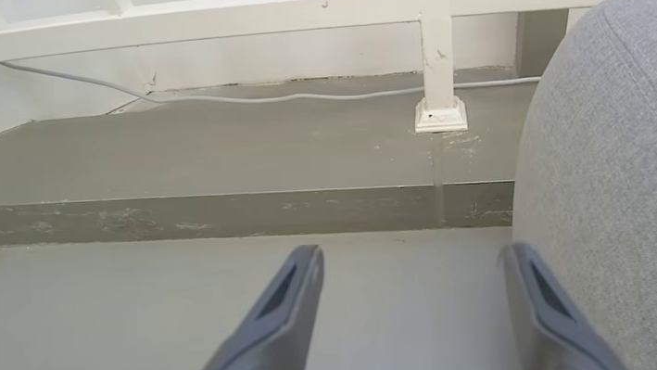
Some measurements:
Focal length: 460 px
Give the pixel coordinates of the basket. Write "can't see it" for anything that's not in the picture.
can't see it

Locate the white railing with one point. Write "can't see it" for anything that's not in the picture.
x=434, y=0

